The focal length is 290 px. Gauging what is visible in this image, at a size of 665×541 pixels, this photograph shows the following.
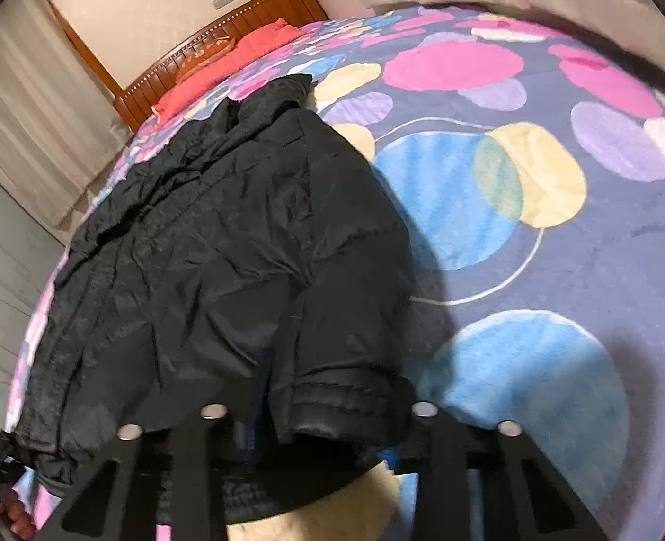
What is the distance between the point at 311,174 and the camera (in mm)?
168

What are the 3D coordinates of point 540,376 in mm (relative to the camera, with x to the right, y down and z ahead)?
(84, 41, 89)

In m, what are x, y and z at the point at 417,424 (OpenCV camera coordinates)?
(0.025, 0.044, 0.074)

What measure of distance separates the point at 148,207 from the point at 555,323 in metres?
0.392

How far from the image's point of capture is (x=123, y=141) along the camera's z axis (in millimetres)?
1498

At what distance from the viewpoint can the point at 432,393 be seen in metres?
0.106

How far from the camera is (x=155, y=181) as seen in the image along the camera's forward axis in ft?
0.981

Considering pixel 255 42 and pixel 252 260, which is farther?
pixel 255 42

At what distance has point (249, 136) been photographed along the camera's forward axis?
0.853 ft

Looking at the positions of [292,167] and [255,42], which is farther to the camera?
[255,42]

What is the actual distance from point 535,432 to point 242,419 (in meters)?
0.106

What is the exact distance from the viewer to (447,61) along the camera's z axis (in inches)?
9.64

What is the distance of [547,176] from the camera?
12.9 cm

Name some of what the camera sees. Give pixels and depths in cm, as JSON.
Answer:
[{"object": "sleeve cuff", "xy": [344, 421], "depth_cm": 7.1}]

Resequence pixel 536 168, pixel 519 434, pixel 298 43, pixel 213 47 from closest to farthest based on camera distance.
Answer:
pixel 519 434 < pixel 536 168 < pixel 298 43 < pixel 213 47

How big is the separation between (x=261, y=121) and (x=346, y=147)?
129mm

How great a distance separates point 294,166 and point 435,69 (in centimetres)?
19.9

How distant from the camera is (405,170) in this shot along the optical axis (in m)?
0.176
